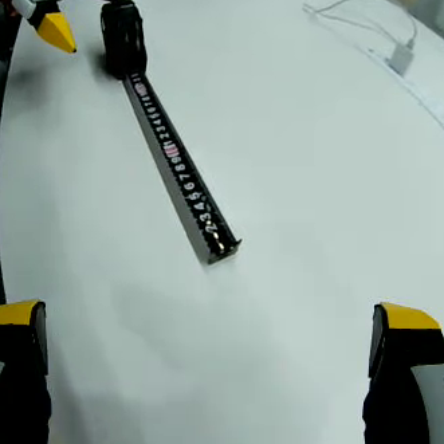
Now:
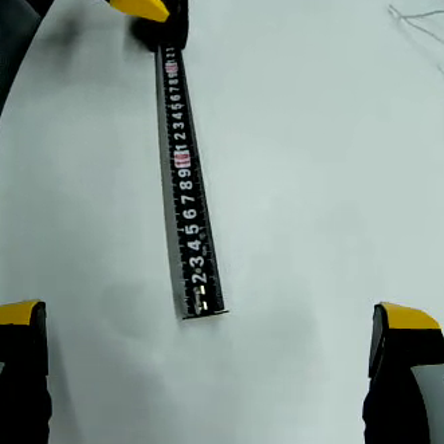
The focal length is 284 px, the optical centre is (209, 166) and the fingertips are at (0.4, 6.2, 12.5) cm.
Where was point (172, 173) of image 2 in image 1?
[167, 163]
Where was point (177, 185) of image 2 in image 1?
[174, 170]
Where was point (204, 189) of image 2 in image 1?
[196, 168]
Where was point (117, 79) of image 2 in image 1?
[95, 104]
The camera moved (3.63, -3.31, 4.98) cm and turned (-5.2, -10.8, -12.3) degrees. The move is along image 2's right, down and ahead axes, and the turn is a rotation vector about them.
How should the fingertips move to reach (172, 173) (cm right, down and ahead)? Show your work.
In image 1: (167, 163)
Lens distortion: small
Without the rotation = (167, 163) rotated by (5.2, 10.8, 12.3) degrees = (225, 134)
Disparity in x = 225 - 172 = 53 px
Pixels from centre = 225 - 209 = 16 px
Depth = (focal length · move right - pixels from centre · move ahead) / disparity = (284 · 3.63 - 16 · 4.98) / 53 = (1030.92 - 79.68) / 53 = 951.24 / 53 = 17.9 cm
Right of the camera = (x - centre x) · depth / focal length = (172 - 209) · 17.9 / 284 = -2.3 cm
Down from the camera = (y - centre y) · depth / focal length = (173 - 166) · 17.9 / 284 = 0.4 cm
Offset = (right, down, depth) - fingertips = (-2.3, 0.4, 17.9) - (0.4, 6.2, 12.5) = (-2.7, -5.8, 5.4) cm
Between the fingers? no
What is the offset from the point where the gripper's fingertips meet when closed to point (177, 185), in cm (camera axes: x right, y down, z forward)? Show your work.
In image 1: (174, 170)
Lens distortion: small
Without the rotation = (174, 170) rotated by (5.2, 10.8, 12.3) degrees = (230, 143)
Disparity in x = 230 - 177 = 53 px
Pixels from centre = 230 - 209 = 21 px
Depth = (focal length · move right - pixels from centre · move ahead) / disparity = (284 · 3.63 - 21 · 4.98) / 53 = (1030.92 - 104.58) / 53 = 926.34 / 53 = 17.5 cm
Right of the camera = (x - centre x) · depth / focal length = (177 - 209) · 17.5 / 284 = -2.0 cm
Down from the camera = (y - centre y) · depth / focal length = (185 - 166) · 17.5 / 284 = 1.2 cm
Offset = (right, down, depth) - fingertips = (-2.0, 1.2, 17.5) - (0.4, 6.2, 12.5) = (-2.4, -5.0, 5.0) cm
Between the fingers? no
